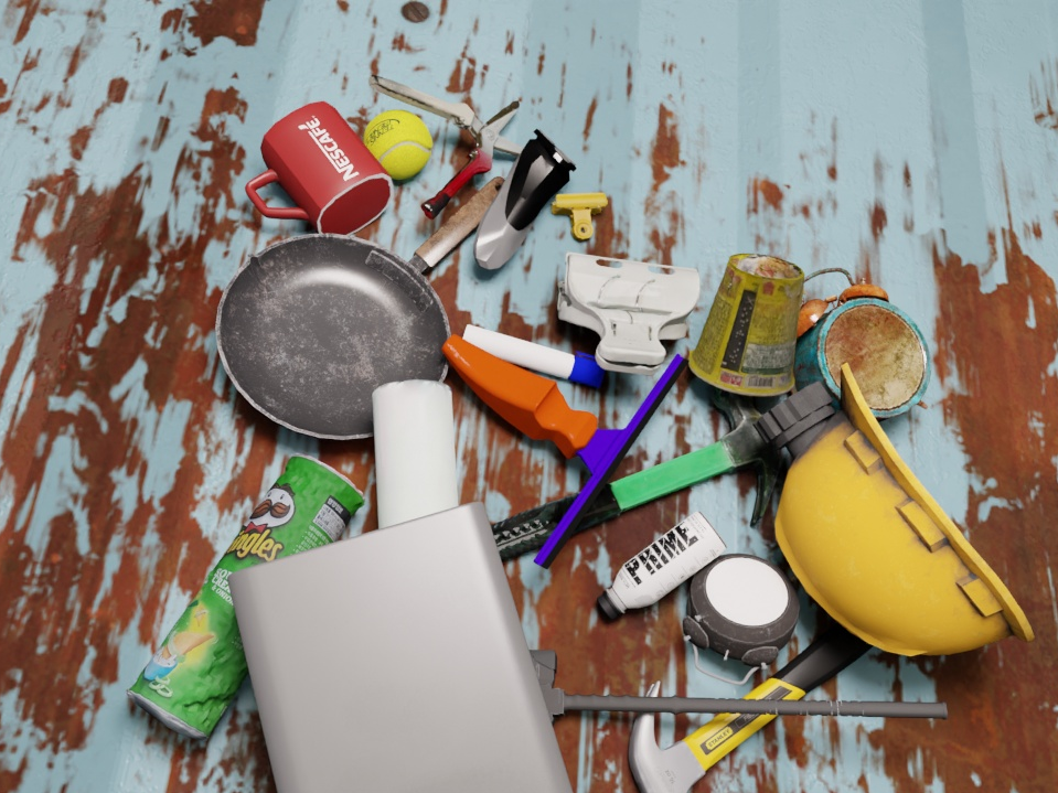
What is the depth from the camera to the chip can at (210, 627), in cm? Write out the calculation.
Opposite edges: (336, 471), (161, 723)
Physical size across the view: about 24.0 cm
Size in pixels = sqrt((336 - 161)^2 + (723 - 471)^2) = 307 px
Focal length: about 1010 px
Depth = focal length * physical size / size in pixels = 1010 * 24.0 / 307 = 79.0 cm
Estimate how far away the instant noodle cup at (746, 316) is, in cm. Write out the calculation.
Opposite edges: (745, 253), (745, 395)
Physical size across the view: about 12.9 cm
Size in pixels = 395 - 253 = 142 px
Depth = focal length * physical size / size in pixels = 1010 * 12.9 / 142 = 91.8 cm
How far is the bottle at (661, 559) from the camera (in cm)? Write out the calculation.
Opposite edges: (601, 611), (713, 528)
Physical size across the view: about 11.7 cm
Size in pixels = sqrt((713 - 601)^2 + (611 - 528)^2) = 139 px
Depth = focal length * physical size / size in pixels = 1010 * 11.7 / 139 = 85.0 cm
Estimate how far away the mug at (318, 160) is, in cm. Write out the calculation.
Opposite edges: (273, 124), (357, 231)
Physical size across the view: about 12.7 cm
Size in pixels = sqrt((357 - 273)^2 + (231 - 124)^2) = 136 px
Depth = focal length * physical size / size in pixels = 1010 * 12.7 / 136 = 94.3 cm
